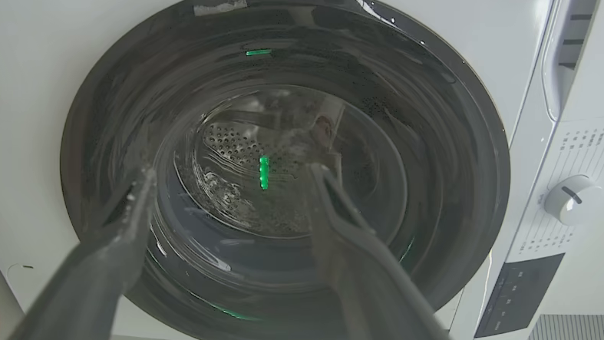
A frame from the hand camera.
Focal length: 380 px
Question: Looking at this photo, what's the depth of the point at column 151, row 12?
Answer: 347 mm

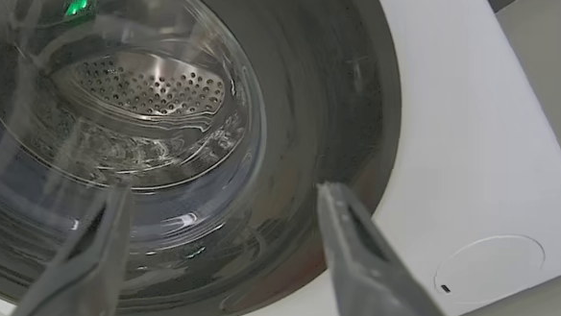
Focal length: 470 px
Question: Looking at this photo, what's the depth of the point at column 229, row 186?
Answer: 472 mm

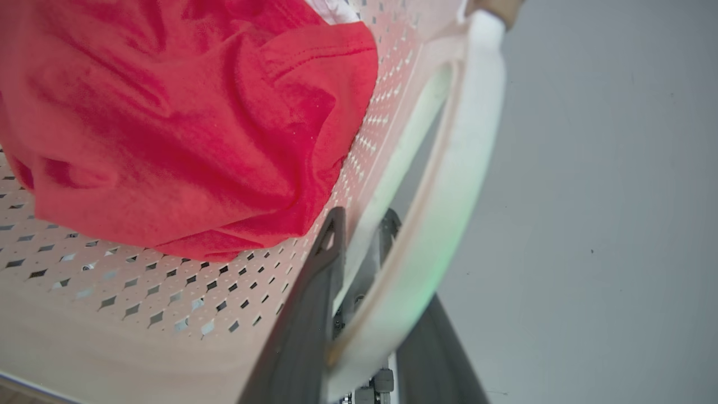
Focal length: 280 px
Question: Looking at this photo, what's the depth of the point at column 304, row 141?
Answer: 197 mm

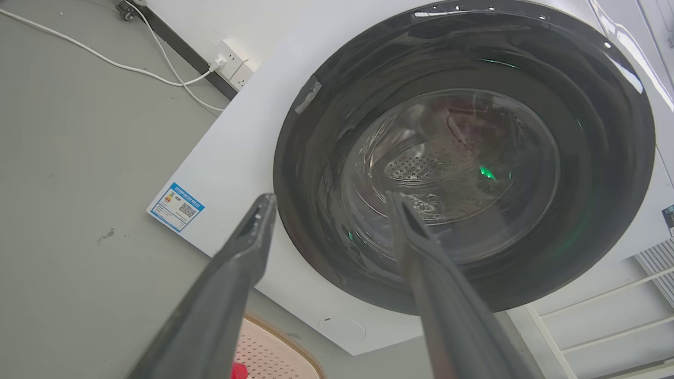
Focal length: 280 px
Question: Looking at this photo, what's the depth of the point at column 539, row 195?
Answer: 411 mm

